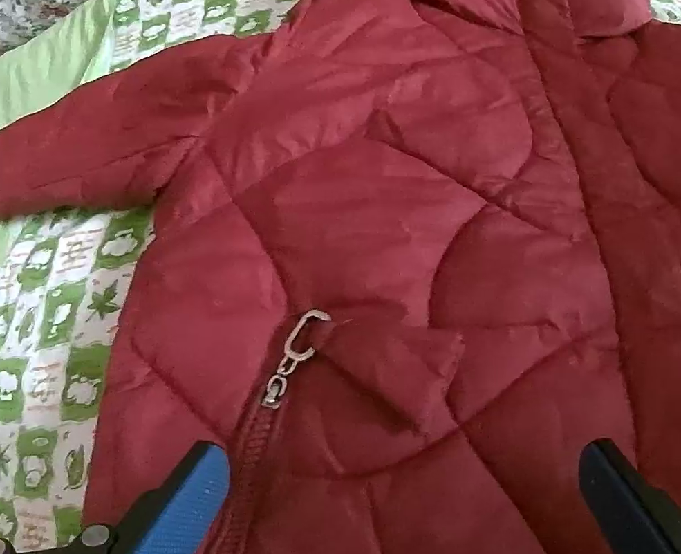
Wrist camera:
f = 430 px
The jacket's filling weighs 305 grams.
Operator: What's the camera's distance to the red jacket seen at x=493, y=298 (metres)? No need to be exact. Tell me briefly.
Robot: Its depth is about 0.17 meters.
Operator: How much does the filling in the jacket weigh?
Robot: 305 grams
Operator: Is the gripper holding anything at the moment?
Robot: No, its fingers are apart and nothing is held between them.
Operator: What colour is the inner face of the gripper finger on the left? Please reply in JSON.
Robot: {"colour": "blue"}
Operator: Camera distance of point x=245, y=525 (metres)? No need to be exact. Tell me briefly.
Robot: 0.14 meters, roughly.
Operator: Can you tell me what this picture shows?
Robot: A dark red quilted jacket with a zipped pocket is spread out on a green and white patterned cloth, with gripper fingers at the bottom edge.
